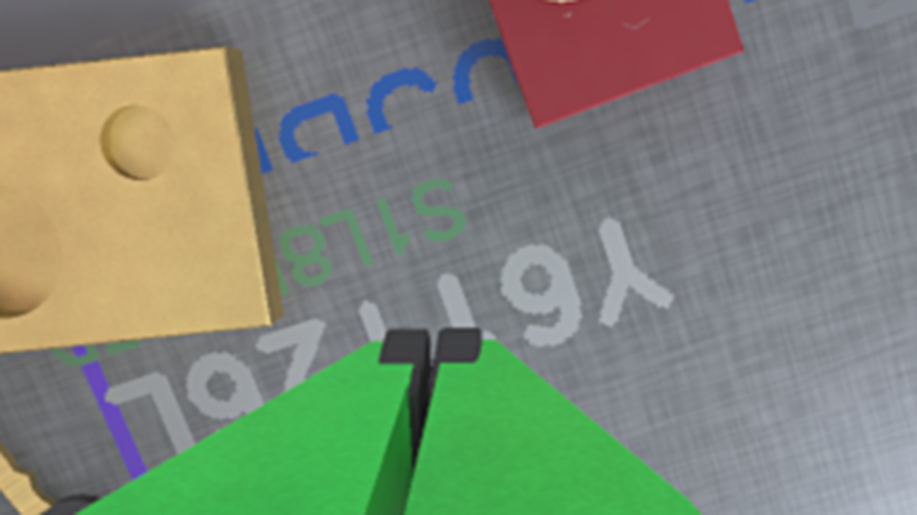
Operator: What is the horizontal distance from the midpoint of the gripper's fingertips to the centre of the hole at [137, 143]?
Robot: 7.6 centimetres
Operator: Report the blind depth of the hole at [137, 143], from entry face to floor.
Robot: 0.4 centimetres
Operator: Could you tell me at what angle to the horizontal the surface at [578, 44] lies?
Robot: 0 degrees
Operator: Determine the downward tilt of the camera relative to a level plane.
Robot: 79 degrees
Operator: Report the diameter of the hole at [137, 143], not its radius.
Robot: 1.6 centimetres
